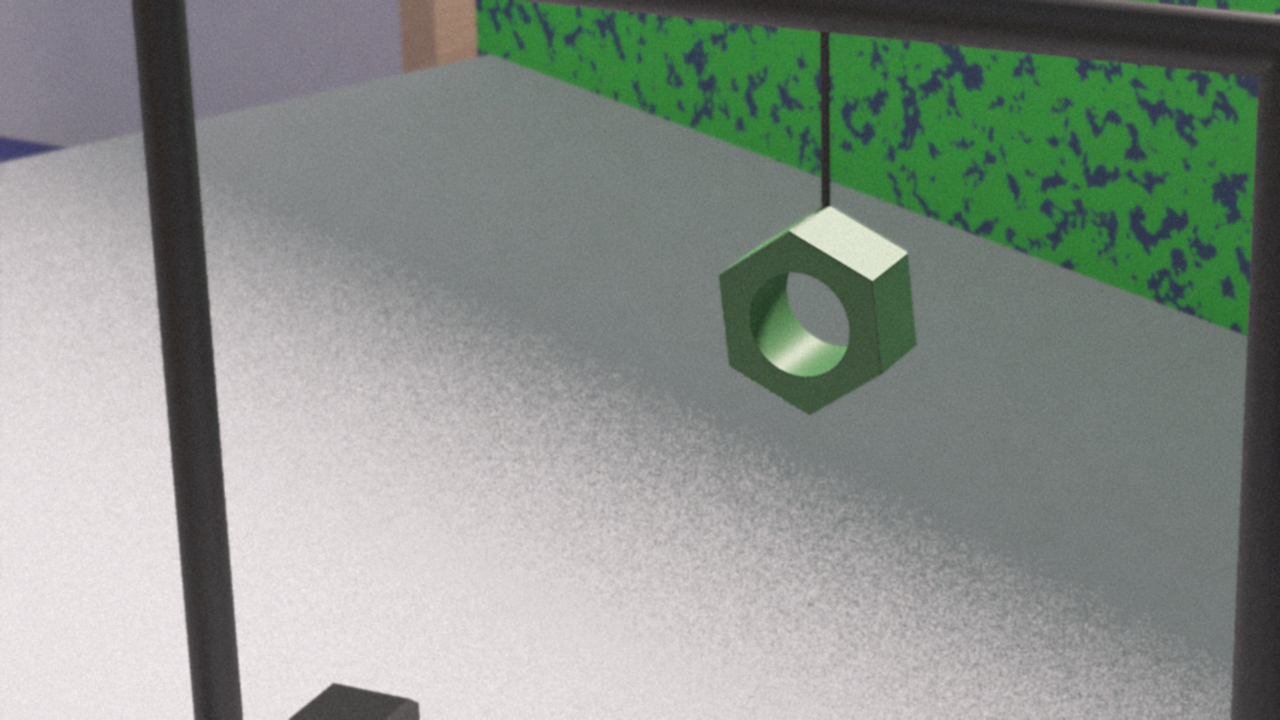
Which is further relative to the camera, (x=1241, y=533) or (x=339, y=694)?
(x=339, y=694)

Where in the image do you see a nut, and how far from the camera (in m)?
(860, 289), 0.720 m

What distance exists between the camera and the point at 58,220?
1401 millimetres

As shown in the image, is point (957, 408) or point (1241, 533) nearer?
point (1241, 533)

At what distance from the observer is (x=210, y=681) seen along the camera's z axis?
0.866m

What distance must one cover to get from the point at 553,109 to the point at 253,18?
90.55 inches

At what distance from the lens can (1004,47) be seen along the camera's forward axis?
702 mm

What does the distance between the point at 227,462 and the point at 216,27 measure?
2724 mm

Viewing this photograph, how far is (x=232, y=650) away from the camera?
2.841 ft

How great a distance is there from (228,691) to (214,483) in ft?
0.199

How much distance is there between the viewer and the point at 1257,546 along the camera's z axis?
71.4 centimetres

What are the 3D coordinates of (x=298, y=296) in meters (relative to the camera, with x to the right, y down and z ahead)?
(-0.138, -0.026, 1.303)

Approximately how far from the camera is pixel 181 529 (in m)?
0.851

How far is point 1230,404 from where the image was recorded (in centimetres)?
117.0

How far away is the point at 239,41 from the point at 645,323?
260.7 cm

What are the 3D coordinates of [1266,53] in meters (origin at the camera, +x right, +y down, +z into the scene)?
(0.131, -0.064, 0.674)

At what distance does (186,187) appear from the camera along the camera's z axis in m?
0.816

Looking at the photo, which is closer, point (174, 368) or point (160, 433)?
point (174, 368)
